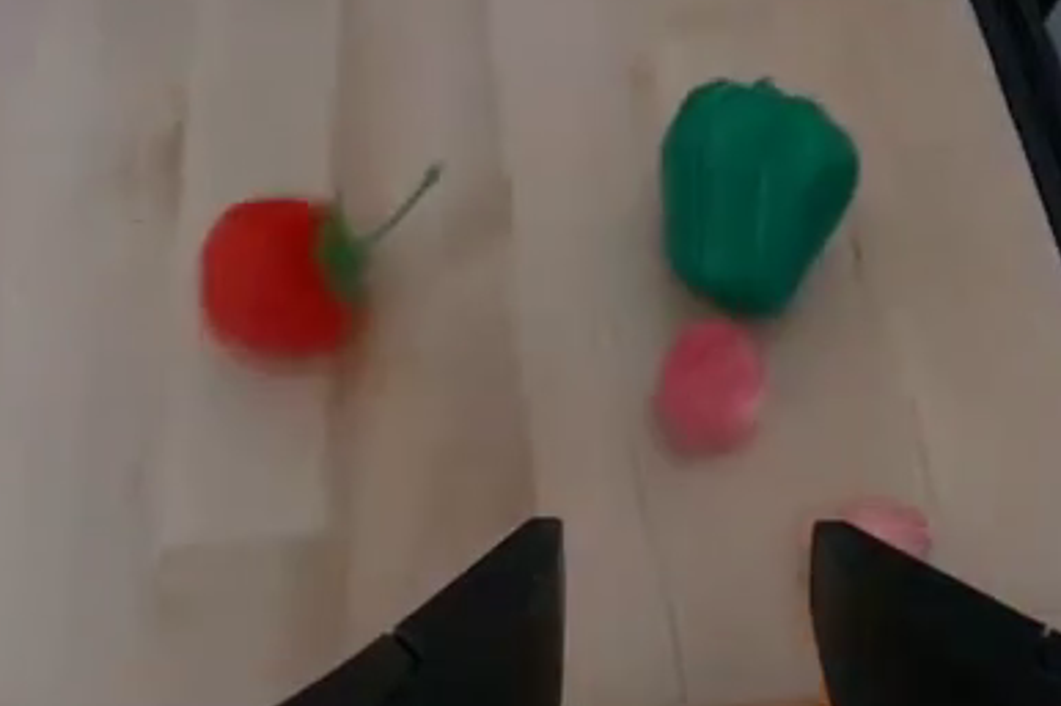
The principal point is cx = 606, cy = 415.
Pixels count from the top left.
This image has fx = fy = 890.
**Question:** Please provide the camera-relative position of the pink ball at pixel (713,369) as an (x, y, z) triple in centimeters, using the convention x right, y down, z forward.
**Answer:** (2.6, -1.1, 21.4)

